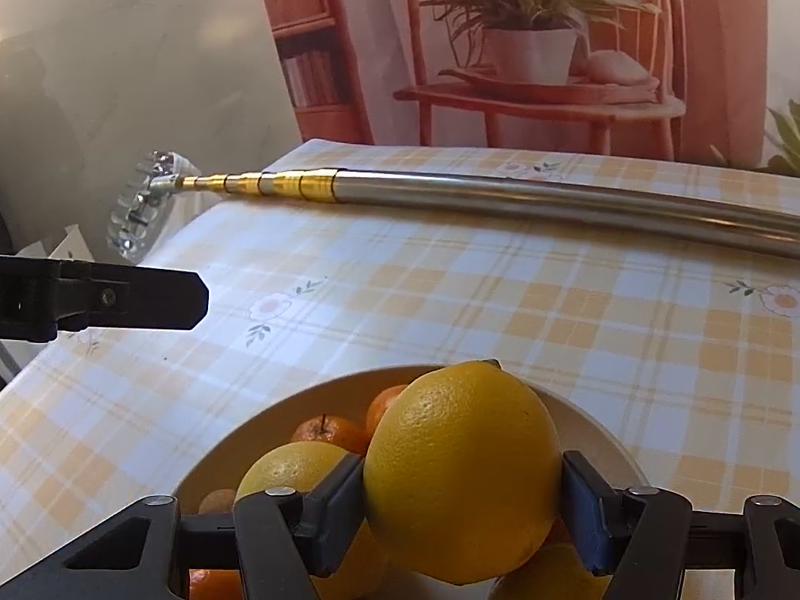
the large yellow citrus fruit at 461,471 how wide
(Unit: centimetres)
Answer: about 4.4 cm
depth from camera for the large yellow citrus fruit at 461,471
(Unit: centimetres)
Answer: about 11.5 cm
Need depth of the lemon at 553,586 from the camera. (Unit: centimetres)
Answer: about 12.3 cm
